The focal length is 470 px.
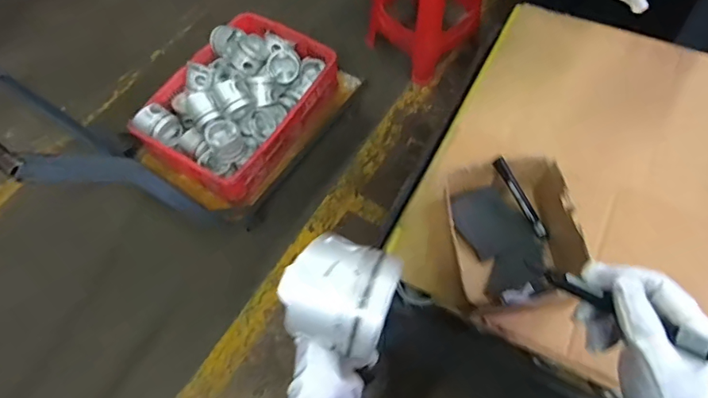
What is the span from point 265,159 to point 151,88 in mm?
716

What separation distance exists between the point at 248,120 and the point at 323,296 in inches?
45.17

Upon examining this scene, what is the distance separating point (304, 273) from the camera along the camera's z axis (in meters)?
0.415

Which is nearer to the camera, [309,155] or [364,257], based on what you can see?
[364,257]

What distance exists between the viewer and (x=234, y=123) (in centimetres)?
144.1

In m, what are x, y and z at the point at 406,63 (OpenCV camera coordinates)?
(0.204, -0.516, 1.805)

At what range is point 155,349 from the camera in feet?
5.851

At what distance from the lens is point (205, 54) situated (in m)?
1.605

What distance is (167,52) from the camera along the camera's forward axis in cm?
193.8

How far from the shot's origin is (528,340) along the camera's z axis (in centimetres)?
61.9

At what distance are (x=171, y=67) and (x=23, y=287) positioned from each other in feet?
3.119

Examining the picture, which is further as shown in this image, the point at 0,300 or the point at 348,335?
the point at 0,300

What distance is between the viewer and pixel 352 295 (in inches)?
16.47

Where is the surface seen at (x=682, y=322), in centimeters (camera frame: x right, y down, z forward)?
(22.1, 8.3, 30.7)

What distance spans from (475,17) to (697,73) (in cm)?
114.4

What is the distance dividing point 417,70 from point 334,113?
404mm

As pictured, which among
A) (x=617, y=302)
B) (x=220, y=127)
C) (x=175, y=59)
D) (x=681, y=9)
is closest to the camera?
(x=617, y=302)

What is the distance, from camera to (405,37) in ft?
5.850

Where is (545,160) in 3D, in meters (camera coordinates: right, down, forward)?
(0.270, -0.053, 0.652)

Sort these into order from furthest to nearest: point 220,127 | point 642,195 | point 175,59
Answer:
point 175,59 → point 220,127 → point 642,195

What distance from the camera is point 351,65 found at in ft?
8.841

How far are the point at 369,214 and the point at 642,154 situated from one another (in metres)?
0.948
